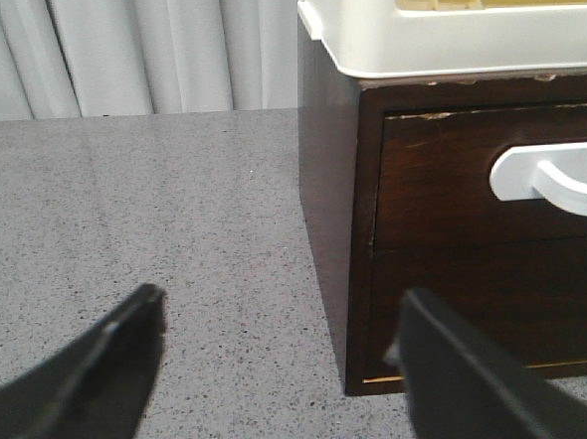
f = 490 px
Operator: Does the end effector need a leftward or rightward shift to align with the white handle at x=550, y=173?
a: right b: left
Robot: a: right
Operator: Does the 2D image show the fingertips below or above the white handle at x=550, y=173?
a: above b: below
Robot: b: below
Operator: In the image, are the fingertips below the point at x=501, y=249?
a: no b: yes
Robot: b: yes
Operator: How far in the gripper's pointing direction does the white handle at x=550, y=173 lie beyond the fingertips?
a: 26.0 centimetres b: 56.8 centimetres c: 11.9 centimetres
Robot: c: 11.9 centimetres
